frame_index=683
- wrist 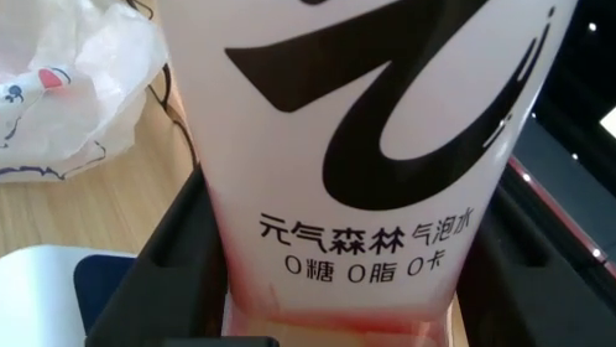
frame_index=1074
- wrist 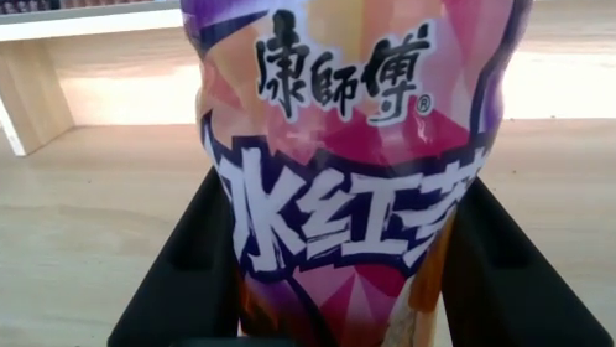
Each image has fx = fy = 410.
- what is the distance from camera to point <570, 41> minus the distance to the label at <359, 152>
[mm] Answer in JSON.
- {"result_mm": 397}
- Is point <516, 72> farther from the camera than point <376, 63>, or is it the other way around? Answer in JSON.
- {"result": "point <516, 72>"}
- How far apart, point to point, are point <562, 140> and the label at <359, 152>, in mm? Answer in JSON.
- {"result_mm": 494}
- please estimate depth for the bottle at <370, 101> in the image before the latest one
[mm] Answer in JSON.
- {"result_mm": 53}
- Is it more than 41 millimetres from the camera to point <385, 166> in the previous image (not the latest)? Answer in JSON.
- {"result": true}
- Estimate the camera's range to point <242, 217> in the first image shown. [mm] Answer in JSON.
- {"result_mm": 73}
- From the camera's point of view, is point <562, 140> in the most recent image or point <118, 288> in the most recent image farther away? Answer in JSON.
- {"result": "point <562, 140> in the most recent image"}
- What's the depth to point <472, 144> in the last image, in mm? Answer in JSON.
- {"result_mm": 66}
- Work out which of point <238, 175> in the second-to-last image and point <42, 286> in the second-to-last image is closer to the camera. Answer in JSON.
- {"result": "point <238, 175> in the second-to-last image"}
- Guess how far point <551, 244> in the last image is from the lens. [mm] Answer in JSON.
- {"result_mm": 323}
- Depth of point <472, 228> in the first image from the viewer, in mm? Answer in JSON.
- {"result_mm": 79}
